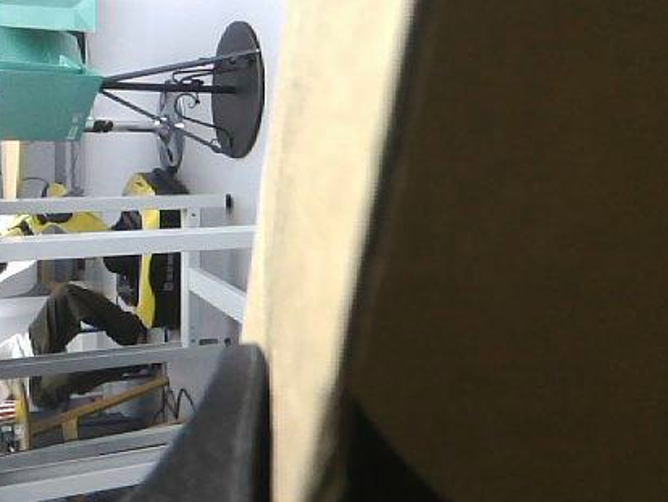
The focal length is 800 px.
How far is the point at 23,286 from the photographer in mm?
4212

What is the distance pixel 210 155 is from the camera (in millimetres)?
2920

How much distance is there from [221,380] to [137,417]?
3453mm

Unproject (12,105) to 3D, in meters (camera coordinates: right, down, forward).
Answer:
(-0.969, -0.437, 2.321)

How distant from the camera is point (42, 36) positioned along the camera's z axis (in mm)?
2292

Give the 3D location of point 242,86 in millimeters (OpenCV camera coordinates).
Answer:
(-298, -542, 2575)

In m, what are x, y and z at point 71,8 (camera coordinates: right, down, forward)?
(-0.794, -0.734, 2.328)

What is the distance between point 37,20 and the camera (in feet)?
7.463

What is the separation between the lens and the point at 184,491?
79 mm

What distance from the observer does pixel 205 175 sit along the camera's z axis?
295.9 centimetres

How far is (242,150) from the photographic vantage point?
102.25 inches

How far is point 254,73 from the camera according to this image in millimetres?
2500

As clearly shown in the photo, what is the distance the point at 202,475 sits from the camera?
0.270 feet

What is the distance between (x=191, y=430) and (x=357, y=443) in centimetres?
1.9

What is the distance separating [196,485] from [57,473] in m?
1.862
